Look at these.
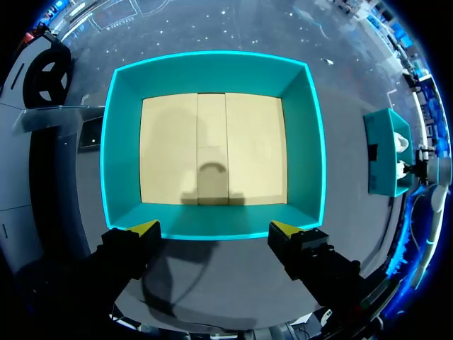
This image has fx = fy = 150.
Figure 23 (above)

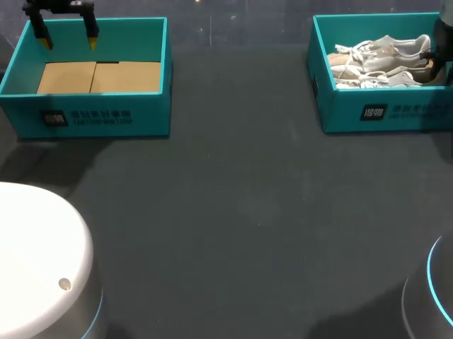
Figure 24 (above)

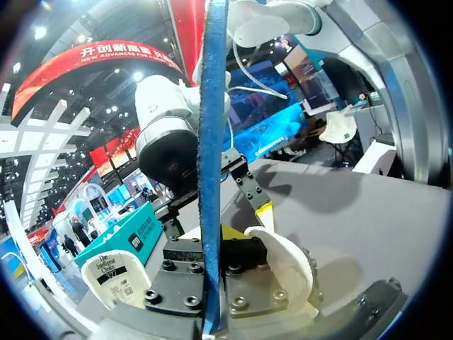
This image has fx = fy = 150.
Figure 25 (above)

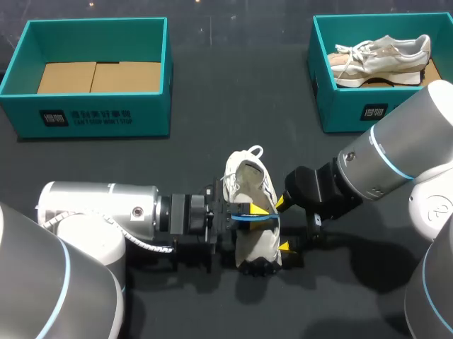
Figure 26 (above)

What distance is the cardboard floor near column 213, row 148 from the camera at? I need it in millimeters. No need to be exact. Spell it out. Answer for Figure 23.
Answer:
three hundred thirty-one millimetres
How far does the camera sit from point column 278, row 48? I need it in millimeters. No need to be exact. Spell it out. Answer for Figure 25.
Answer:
four thousand three hundred ninety-nine millimetres
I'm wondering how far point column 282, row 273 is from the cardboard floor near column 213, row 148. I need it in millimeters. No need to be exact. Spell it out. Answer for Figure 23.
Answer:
four hundred thirteen millimetres
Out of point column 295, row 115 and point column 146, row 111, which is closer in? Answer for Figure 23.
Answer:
point column 295, row 115
